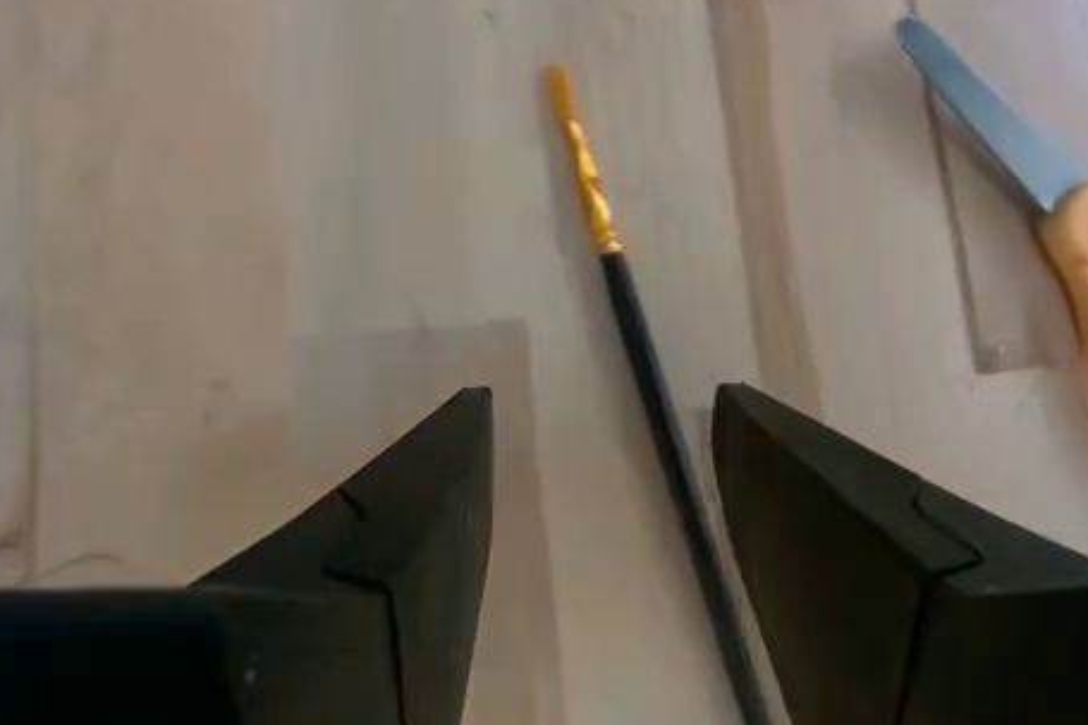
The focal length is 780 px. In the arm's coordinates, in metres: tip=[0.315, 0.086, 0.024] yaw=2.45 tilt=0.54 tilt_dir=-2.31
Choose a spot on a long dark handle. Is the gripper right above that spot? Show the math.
Long dark handle: at (685, 496)
Spot straight below the gripper: (597, 428)
Offset right in the picture ≈ 0.015 m
Offset up in the picture ≈ -0.012 m
Picture right, in the arm's axes = (cos(yaw), sin(yaw)) = (cos(2.45), sin(2.45)) = (-0.770, 0.638)
Picture up, in the arm's axes = (-sin(yaw), cos(yaw)) = (-0.638, -0.770)
Move = offset right · picture right + offset up · picture up = 0.015 · (-0.770, 0.638) + (-0.012) · (-0.638, -0.770) = (-0.004, 0.019) m
Target = tip + move = (0.315, 0.086) + (-0.004, 0.019) = (0.311, 0.105) m
Length of the move = √((-0.004)² + 0.019²) = 0.019 m
Lined up (within 0.02 m)? 0.019 < 0.02, so yes
